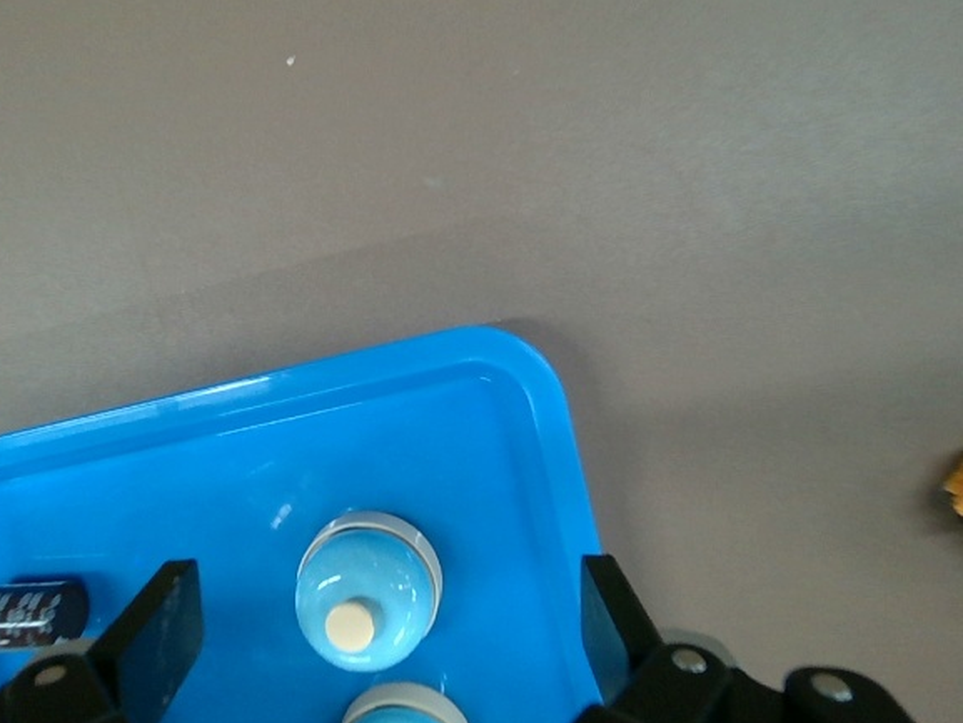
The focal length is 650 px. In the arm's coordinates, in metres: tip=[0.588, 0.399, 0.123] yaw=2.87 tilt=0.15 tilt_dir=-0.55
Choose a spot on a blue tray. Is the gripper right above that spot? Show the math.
Blue tray: at (441, 431)
Going straight down, the gripper lands at: (446, 447)
Error right in the image ≈ -0.003 m
Error up in the image ≈ 0.006 m
Image right, in the arm's axes = (cos(yaw), sin(yaw)) = (cos(2.87), sin(2.87)) = (-0.963, 0.268)
Image up, in the arm's axes = (-sin(yaw), cos(yaw)) = (-0.268, -0.963)
Move = error right × image right + error up × image up = -0.003 × (-0.963, 0.268) + 0.006 × (-0.268, -0.963) = (0.001, -0.007) m
New position = tip + move = (0.588, 0.399) + (0.001, -0.007) = (0.589, 0.392) m
Length of the move = √(0.001² + (-0.007)²) = 0.007 m
Lined up (within 0.02 m)? 0.007 < 0.02, so yes
